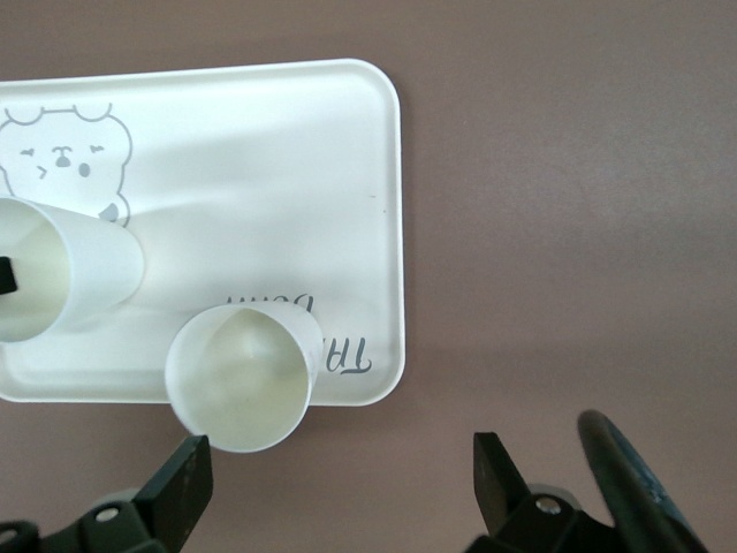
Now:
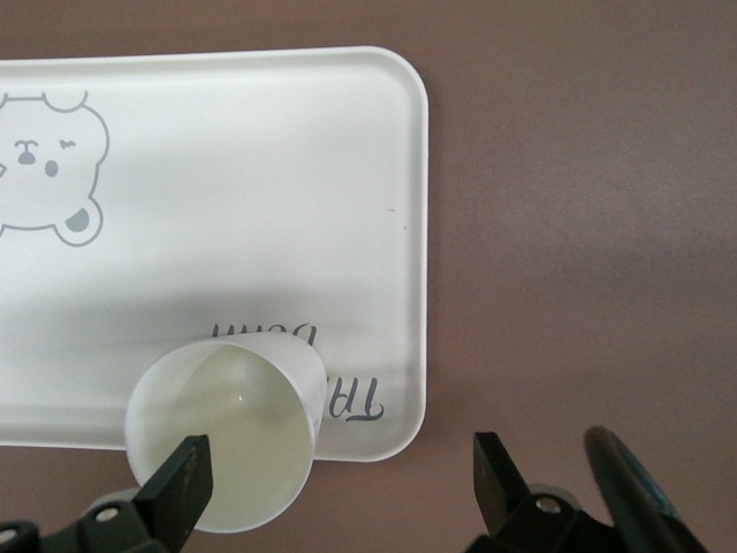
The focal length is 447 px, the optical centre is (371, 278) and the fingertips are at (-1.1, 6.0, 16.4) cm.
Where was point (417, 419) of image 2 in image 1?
[398, 372]
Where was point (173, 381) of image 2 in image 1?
[200, 341]
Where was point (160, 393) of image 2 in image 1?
[190, 351]
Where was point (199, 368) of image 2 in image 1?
[220, 328]
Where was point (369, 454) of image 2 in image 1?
[356, 400]
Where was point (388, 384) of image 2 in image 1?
[374, 343]
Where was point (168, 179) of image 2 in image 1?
[183, 176]
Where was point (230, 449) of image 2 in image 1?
[245, 397]
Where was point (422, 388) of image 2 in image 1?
[401, 346]
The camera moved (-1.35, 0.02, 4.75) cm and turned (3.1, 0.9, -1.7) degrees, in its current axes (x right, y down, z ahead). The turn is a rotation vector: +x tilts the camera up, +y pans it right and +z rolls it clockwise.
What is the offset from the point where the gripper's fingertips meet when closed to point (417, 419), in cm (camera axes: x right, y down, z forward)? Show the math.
In image 1: (398, 372)
Lens distortion: small
Corrected for the turn = (398, 372) rotated by (-3.1, -0.9, 1.7) degrees = (388, 398)
Shift in x = 388 - 417 = -29 px
Pixels from centre = 388 - 371 = 17 px
Depth = (focal length * move right - pixels from centre * move ahead) / shift = (447 * (-1.35) - 17 * 4.75) / (-29) = (-603.45 - 80.75) / (-29) = -684.2 / (-29) = 23.6 cm
Right of the camera = (x - centre x) * depth / focal length = (417 - 371) * 23.6 / 447 = 2.4 cm
Down from the camera = (y - centre y) * depth / focal length = (419 - 278) * 23.6 / 447 = 7.4 cm
Offset = (right, down, depth) - fingertips = (2.4, 7.4, 23.6) - (-1.1, 6.0, 16.4) = (3.5, 1.4, 7.2) cm
Would closing now pinch that exact spot? no
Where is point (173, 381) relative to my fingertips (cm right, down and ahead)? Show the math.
In image 1: (200, 341)
Lens distortion: small
Corrected for the turn = (200, 341) rotated by (-3.1, -0.9, 1.7) degrees = (188, 361)
Shift in y = 361 - 381 = -20 px
Pixels from centre = 361 - 278 = 83 px
Depth = (focal length * move down - pixels from centre * move ahead) / shift = (447 * 0.02 - 83 * 4.75) / (-20) = (8.94 - 394.25) / (-20) = -385.31 / (-20) = 19.3 cm
Right of the camera = (x - centre x) * depth / focal length = (173 - 371) * 19.3 / 447 = -8.5 cm
Down from the camera = (y - centre y) * depth / focal length = (381 - 278) * 19.3 / 447 = 4.4 cm
Offset = (right, down, depth) - fingertips = (-8.5, 4.4, 19.3) - (-1.1, 6.0, 16.4) = (-7.4, -1.6, 2.9) cm
Would closing now pinch that exact spot? no
